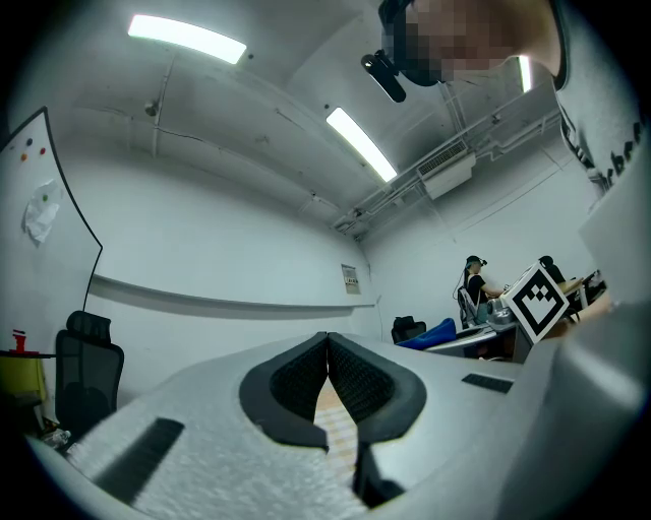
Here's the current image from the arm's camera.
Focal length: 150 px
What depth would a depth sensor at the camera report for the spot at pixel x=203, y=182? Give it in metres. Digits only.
1.50
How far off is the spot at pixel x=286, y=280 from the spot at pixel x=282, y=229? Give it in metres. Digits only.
0.77
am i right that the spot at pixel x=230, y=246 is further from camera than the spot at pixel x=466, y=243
No
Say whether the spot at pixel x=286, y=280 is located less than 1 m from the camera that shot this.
No
